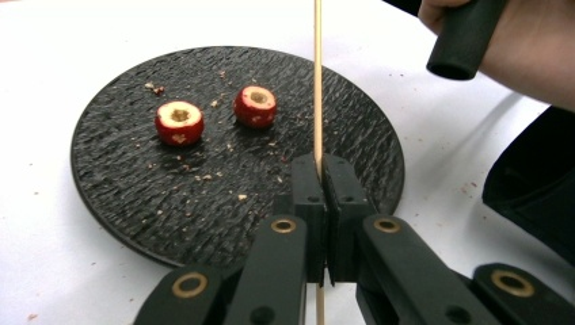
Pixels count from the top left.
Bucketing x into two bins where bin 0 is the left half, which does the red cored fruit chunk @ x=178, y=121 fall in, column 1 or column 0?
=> column 0
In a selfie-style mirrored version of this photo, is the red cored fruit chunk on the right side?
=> yes
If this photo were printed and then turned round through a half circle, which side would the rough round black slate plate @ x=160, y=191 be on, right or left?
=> right
